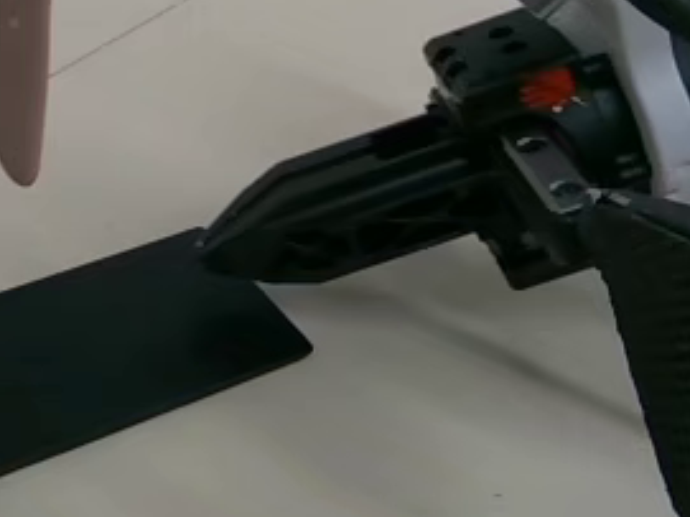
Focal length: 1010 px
Which is closer to the camera if you compare point [143, 495] and point [329, 299]?
point [143, 495]
What's the 3D distance point [143, 495] to point [304, 352] in cm? Number only.
5.9
Estimate the camera's range to point [156, 253]. [cm] Number only.
28.1
